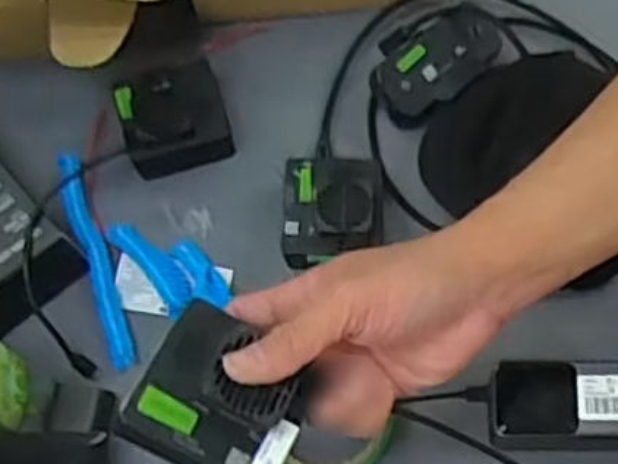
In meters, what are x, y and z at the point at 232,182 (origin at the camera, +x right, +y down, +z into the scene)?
(-0.058, -0.038, 0.709)

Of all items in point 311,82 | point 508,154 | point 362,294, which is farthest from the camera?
point 311,82

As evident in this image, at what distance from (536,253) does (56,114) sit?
0.465 meters

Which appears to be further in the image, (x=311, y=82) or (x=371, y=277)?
(x=311, y=82)

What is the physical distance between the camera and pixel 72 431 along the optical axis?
60.9 centimetres

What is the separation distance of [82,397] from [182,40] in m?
0.293

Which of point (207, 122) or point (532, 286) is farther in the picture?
point (207, 122)

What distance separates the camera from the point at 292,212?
2.142 feet

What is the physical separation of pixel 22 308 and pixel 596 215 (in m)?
0.417

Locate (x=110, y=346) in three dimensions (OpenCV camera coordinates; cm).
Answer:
(-14.2, 8.4, 66.1)

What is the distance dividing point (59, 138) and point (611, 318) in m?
0.454

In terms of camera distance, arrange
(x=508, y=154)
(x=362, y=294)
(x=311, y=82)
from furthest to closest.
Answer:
1. (x=311, y=82)
2. (x=508, y=154)
3. (x=362, y=294)

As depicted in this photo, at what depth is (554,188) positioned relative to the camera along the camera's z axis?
412 mm

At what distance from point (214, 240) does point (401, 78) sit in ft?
0.609

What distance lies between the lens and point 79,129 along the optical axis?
2.440 feet

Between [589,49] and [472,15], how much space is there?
0.355ft

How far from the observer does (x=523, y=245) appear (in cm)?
41.4

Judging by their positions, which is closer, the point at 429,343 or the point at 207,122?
the point at 429,343

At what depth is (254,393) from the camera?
409mm

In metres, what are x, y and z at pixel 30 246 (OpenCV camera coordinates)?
(-0.188, 0.012, 0.639)

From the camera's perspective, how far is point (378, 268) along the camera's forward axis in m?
0.413

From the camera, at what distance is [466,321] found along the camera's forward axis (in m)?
0.419

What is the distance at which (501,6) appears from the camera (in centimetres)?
71.8
